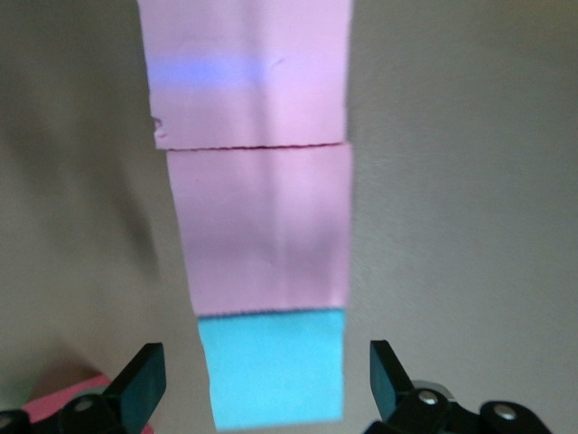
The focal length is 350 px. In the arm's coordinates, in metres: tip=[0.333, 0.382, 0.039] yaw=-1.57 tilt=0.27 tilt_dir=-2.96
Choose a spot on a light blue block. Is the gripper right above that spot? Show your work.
Light blue block: pixel (275, 366)
Where the gripper would land: (268, 345)
Offset right in the image ≈ 0.003 m
Offset up in the image ≈ 0.007 m (measured in the arm's xy plane; from this camera angle, the point appears below the landing spot)
Image right, in the arm's axes = (cos(yaw), sin(yaw)) = (cos(-1.57), sin(-1.57)) = (0.001, -1.000)
Image up, in the arm's axes = (-sin(yaw), cos(yaw)) = (1.000, 0.001)
Move = offset right * image right + offset up * image up = 0.003 * (0.001, -1.000) + 0.007 * (1.000, 0.001) = (0.007, -0.003) m
Goal = tip + move = (0.333, 0.382) + (0.007, -0.003) = (0.340, 0.379) m
Length of the move = sqrt(0.007^2 + (-0.003)^2) = 0.008 m
Lined up (within 0.02 m)? 0.008 < 0.02, so yes
